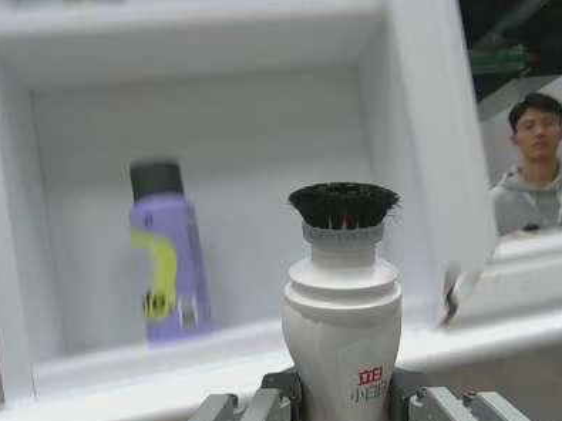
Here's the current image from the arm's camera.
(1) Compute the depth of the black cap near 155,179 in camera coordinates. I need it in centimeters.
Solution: It's about 37.6cm away.
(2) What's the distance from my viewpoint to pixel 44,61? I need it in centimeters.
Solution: It's 39.9cm away.
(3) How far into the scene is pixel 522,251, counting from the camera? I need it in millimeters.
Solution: 373mm, roughly.
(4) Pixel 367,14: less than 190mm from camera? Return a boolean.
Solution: False
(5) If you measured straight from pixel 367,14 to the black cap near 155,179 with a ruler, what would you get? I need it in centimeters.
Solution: That's roughly 18.8cm.
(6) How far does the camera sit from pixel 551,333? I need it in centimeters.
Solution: Approximately 35.5cm.
